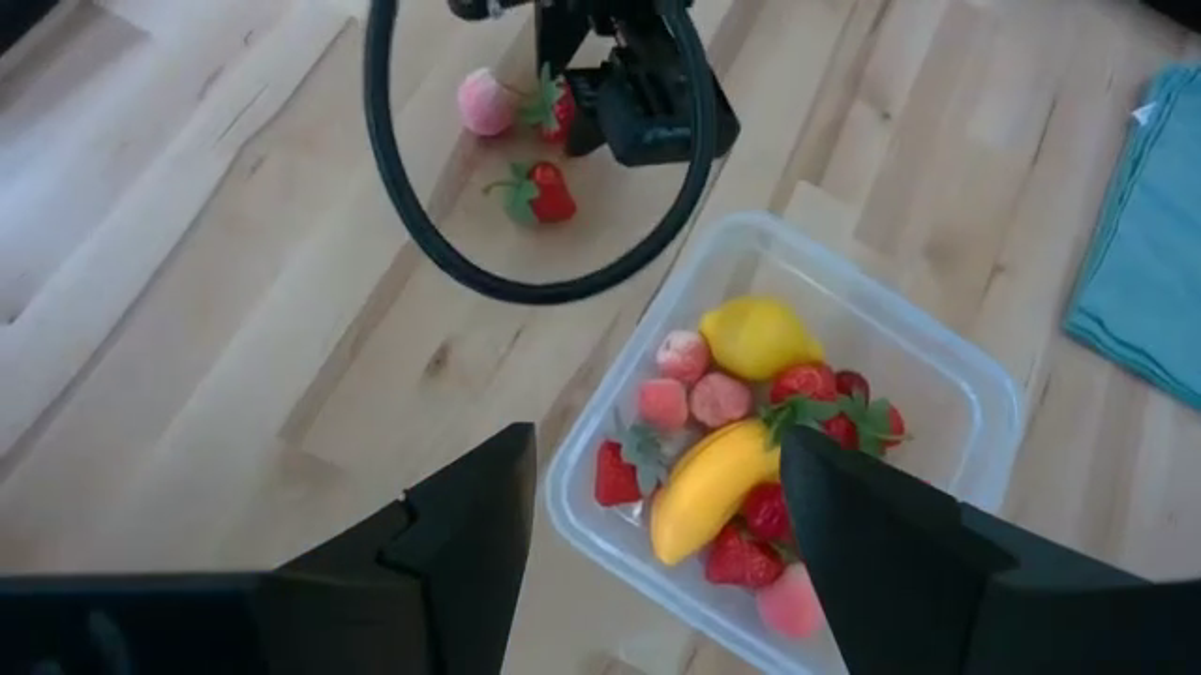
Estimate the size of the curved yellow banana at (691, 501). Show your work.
Physical size ≈ 7.4 cm
Endpoints: (651, 539), (767, 433)
Size in pixels = √((767 - 651)² + (539 - 433)²) = 157 px
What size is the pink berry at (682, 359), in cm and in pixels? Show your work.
Physical size ≈ 2.5 cm
Endpoints: (676, 380), (692, 332)
Size in pixels = √((692 - 676)² + (380 - 332)²) = 51 px
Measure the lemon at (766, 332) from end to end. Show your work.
Physical size ≈ 4.6 cm
Endpoints: (714, 351), (800, 321)
Size in pixels = √((800 - 714)² + (351 - 321)²) = 91 px
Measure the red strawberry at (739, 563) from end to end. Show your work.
Physical size ≈ 3.0 cm
Endpoints: (712, 547), (770, 582)
Size in pixels = √((770 - 712)² + (582 - 547)²) = 68 px
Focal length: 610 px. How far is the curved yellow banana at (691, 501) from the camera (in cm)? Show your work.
Distance from the camera = focal length · physical size / size in pixels = 610 · 7.4 / 157 = 28.8 cm
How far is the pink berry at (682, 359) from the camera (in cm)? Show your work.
Distance from the camera = focal length · physical size / size in pixels = 610 · 2.5 / 51 = 29.9 cm
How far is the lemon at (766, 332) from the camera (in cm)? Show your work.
Distance from the camera = focal length · physical size / size in pixels = 610 · 4.6 / 91 = 30.8 cm
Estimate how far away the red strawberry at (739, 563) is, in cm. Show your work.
Distance from the camera = focal length · physical size / size in pixels = 610 · 3.0 / 68 = 26.9 cm
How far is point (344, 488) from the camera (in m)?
0.284
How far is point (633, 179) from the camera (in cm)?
34.9
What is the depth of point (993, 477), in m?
0.334
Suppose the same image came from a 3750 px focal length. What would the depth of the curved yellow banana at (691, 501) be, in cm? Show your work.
Distance from the camera = focal length · physical size / size in pixels = 3750 · 7.4 / 157 = 176.8 cm
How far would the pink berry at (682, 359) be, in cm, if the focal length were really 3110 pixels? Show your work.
Distance from the camera = focal length · physical size / size in pixels = 3110 · 2.5 / 51 = 152.5 cm
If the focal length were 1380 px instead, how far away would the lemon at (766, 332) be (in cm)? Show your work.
Distance from the camera = focal length · physical size / size in pixels = 1380 · 4.6 / 91 = 69.8 cm
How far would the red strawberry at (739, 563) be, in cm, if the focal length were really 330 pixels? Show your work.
Distance from the camera = focal length · physical size / size in pixels = 330 · 3.0 / 68 = 14.6 cm
